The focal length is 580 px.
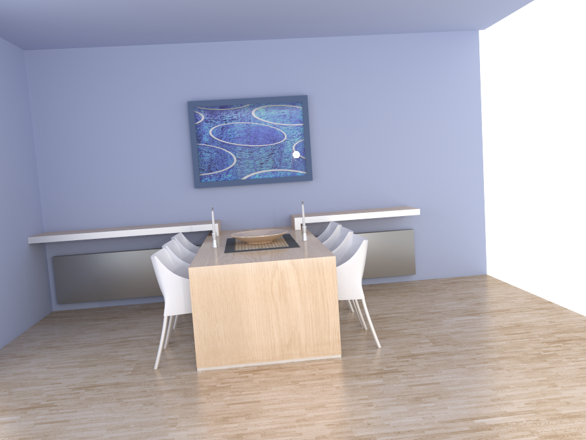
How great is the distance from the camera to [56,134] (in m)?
6.00

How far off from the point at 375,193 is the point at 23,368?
150 inches

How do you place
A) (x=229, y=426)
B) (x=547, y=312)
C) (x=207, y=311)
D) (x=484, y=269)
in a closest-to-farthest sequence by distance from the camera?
(x=229, y=426), (x=207, y=311), (x=547, y=312), (x=484, y=269)

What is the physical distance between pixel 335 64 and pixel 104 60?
7.88ft

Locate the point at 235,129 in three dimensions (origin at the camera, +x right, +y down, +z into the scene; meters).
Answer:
(-0.61, -0.95, 6.07)

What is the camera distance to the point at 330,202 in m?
6.29

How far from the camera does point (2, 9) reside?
4.51m

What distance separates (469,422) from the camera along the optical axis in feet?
9.51

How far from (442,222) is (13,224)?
436cm

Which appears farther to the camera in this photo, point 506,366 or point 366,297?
point 366,297

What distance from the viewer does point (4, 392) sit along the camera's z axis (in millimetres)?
3795

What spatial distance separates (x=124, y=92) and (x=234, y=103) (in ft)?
3.74

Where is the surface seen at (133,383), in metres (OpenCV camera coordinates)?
(-1.05, 1.07, 3.80)

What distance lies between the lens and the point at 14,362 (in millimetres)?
4428

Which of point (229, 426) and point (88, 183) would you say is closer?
point (229, 426)

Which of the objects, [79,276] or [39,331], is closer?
[39,331]

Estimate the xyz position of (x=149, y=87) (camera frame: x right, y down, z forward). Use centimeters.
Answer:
(-149, -137, 604)

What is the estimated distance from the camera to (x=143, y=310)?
5.87 metres

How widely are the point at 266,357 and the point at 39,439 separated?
4.90 ft

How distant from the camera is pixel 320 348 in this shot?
4006 millimetres

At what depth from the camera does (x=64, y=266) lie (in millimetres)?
6038

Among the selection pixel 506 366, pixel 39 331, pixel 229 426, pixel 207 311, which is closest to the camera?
pixel 229 426

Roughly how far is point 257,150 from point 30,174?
2.29 m
